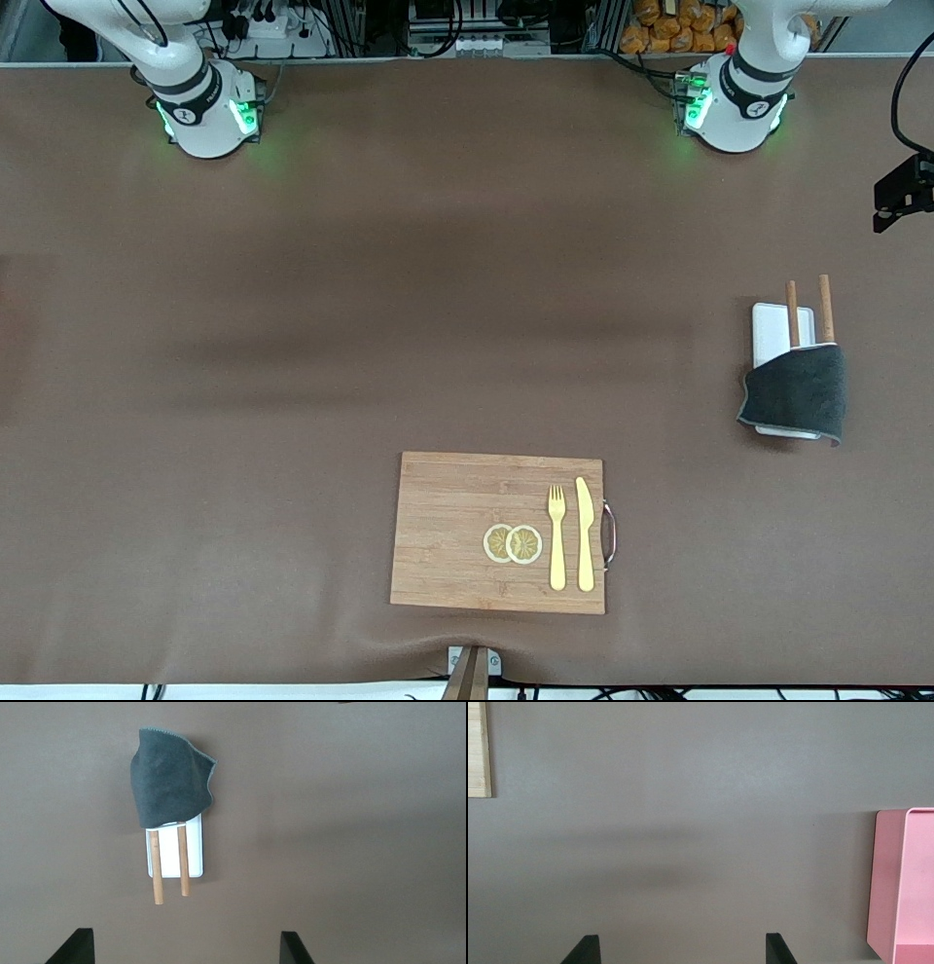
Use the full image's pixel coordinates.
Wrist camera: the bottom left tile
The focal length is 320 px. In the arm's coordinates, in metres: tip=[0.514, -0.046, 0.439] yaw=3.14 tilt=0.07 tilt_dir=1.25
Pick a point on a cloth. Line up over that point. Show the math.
Cloth: at (170, 778)
Where the gripper would land: (207, 825)
Gap right in the picture ≈ -0.050 m
Gap up in the picture ≈ 0.089 m
Picture right, in the arm's axes = (cos(yaw), sin(yaw)) = (cos(3.14), sin(3.14)) = (-1.000, 0.002)
Picture up, in the arm's axes = (-sin(yaw), cos(yaw)) = (-0.002, -1.000)
Move = gap right * picture right + gap up * picture up = -0.050 * (-1.000, 0.002) + 0.089 * (-0.002, -1.000) = (0.050, -0.089) m
Target = tip + move = (0.514, -0.046) + (0.050, -0.089) = (0.564, -0.135) m
Distance to move = sqrt(0.050^2 + (-0.089)^2) = 0.102 m
Already lined up (within 0.02 m)? 0.102 >= 0.02, so no
